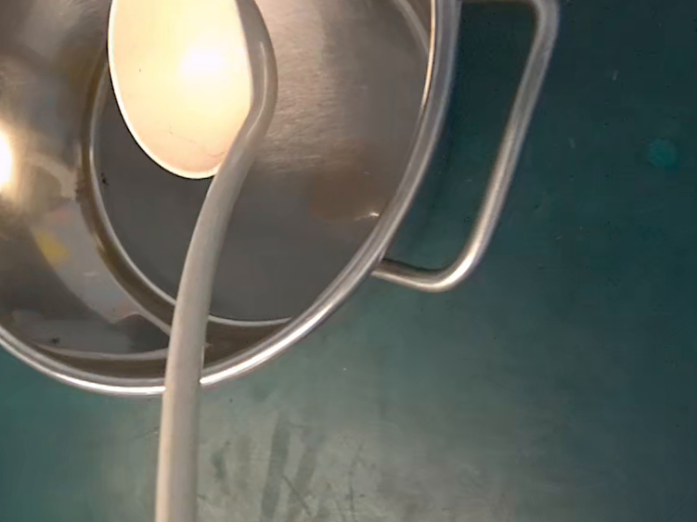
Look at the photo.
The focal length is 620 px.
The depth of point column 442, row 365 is 39 cm.
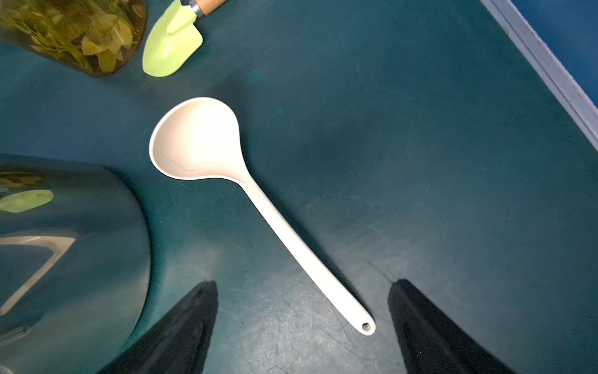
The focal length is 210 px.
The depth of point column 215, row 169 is 23 cm.
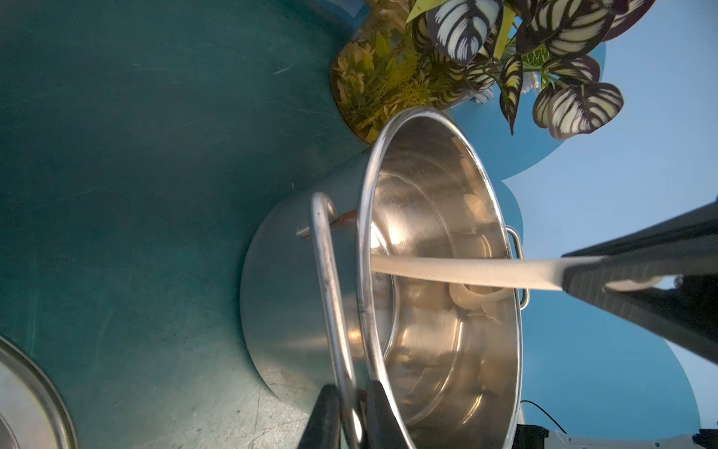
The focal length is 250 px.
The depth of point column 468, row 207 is 28 cm.
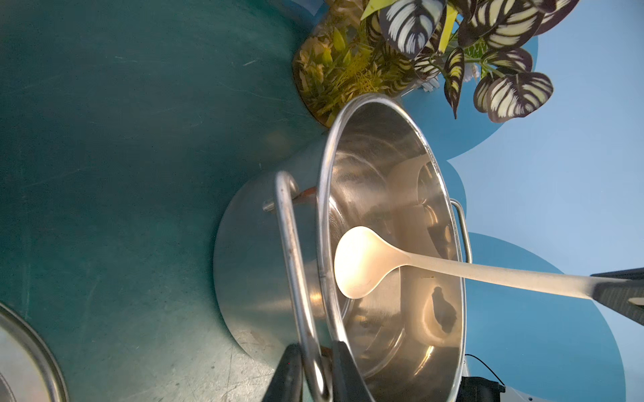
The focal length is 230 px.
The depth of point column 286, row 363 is 8 cm.
